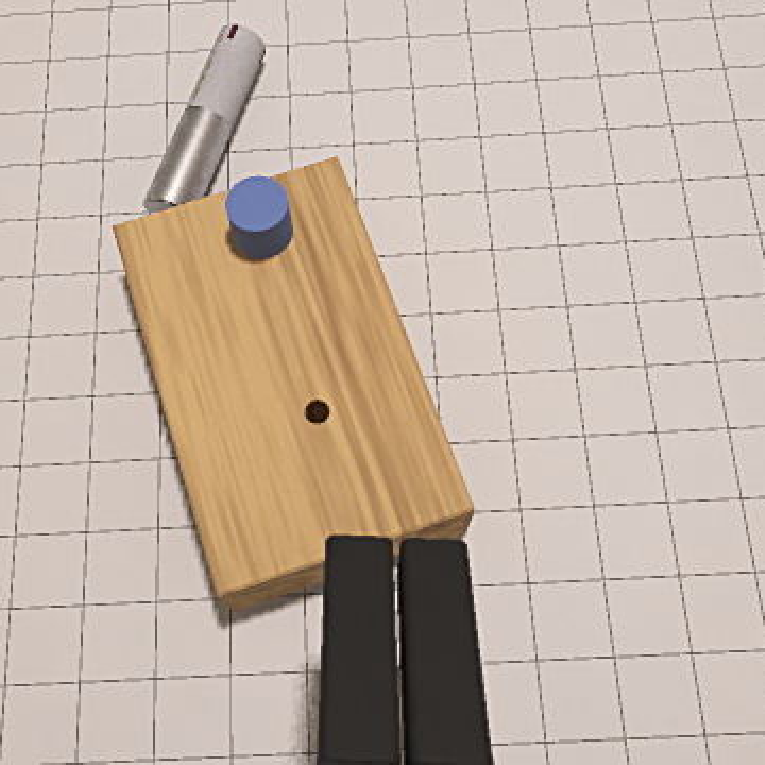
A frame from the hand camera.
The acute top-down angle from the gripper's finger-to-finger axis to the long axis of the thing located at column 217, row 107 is 74 deg.
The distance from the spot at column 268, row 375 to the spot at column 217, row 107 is 6.3 centimeters.
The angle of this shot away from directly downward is 20 deg.
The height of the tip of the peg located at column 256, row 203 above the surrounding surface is 1.0 centimeters.
